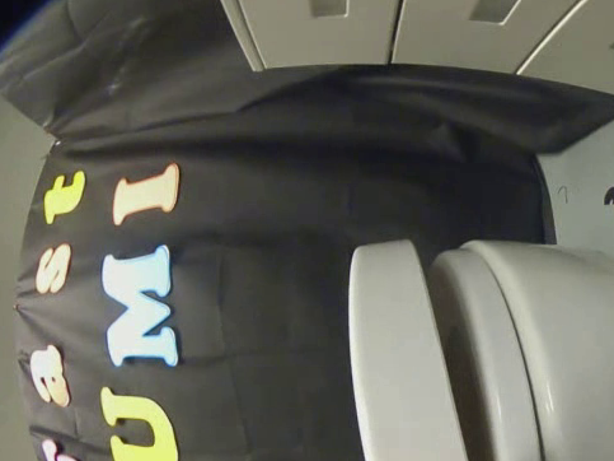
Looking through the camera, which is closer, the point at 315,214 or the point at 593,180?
the point at 593,180

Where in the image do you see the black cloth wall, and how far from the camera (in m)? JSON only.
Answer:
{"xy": [285, 240], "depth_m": 1.137}

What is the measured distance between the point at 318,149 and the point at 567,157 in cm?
66.6

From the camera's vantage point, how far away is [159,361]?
3.792 feet

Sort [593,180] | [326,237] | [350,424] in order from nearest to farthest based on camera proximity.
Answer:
1. [593,180]
2. [350,424]
3. [326,237]

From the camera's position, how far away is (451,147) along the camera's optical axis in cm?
107.1

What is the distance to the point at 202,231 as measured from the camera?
121.0cm

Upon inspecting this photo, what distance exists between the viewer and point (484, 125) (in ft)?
3.12

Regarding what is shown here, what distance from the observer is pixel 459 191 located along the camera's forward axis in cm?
106.5

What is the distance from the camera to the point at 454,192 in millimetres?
1065

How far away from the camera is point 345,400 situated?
971 millimetres

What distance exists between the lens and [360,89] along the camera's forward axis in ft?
3.27

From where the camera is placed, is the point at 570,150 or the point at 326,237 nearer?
the point at 570,150

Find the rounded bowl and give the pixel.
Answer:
(609, 405)

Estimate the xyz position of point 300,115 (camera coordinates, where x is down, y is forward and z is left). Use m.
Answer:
(-0.353, 1.113, 0.047)

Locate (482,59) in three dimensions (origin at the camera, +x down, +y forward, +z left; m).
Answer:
(-0.182, 0.324, -0.129)

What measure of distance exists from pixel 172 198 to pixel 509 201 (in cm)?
99.1

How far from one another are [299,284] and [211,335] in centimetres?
30.1

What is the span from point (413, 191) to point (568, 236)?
17.23 inches
